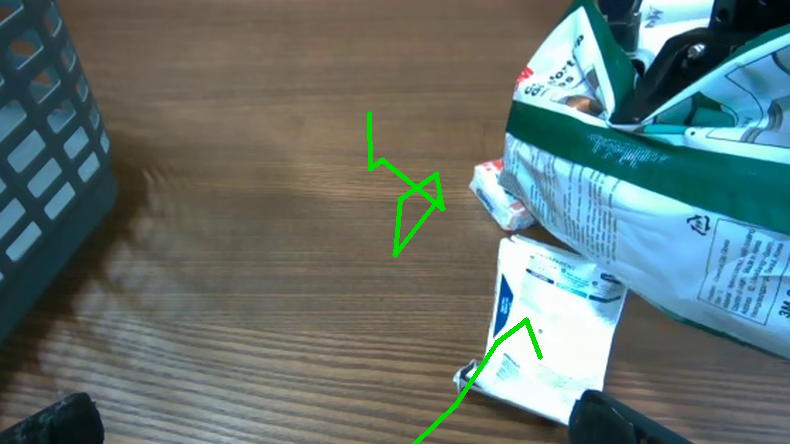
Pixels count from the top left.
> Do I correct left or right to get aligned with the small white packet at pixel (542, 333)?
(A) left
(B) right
B
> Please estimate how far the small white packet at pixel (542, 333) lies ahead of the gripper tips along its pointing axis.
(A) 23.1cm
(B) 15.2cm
B
